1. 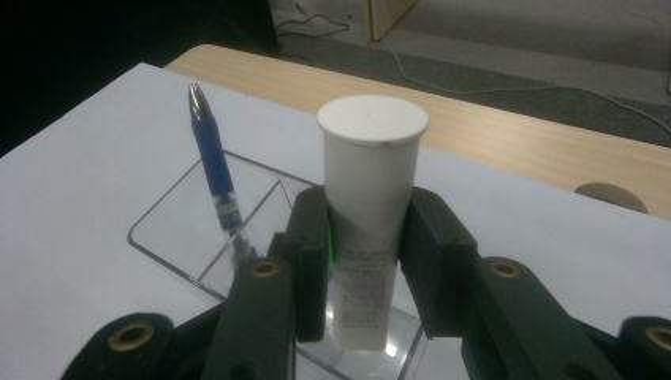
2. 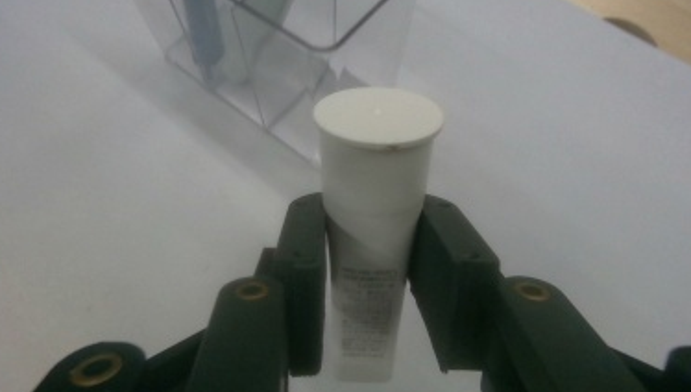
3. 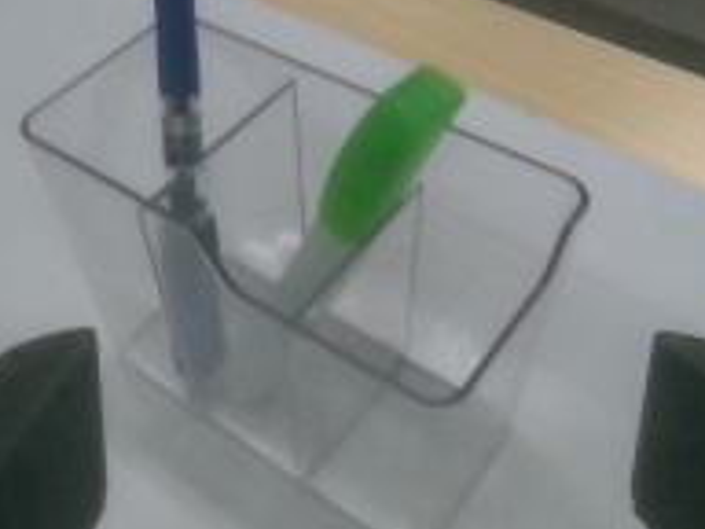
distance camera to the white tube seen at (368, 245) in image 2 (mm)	78
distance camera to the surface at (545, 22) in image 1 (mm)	1649
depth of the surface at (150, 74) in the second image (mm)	227
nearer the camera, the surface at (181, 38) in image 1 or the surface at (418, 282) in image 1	surface at (418, 282) in image 1
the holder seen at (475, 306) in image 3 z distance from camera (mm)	224
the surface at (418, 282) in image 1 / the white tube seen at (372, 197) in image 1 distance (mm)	24
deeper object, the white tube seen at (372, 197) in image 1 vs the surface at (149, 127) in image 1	surface at (149, 127) in image 1
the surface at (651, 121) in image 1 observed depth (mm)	1191
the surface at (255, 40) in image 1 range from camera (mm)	1335
